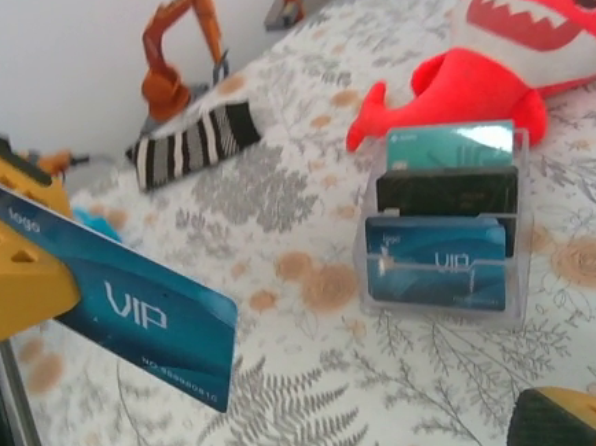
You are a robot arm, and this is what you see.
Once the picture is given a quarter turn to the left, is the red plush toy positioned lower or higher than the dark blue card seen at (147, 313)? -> higher
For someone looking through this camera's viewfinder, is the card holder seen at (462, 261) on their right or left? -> right
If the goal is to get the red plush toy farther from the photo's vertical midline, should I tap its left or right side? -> left
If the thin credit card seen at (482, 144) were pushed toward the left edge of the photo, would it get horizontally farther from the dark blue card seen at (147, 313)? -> no
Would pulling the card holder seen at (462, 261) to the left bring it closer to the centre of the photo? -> yes
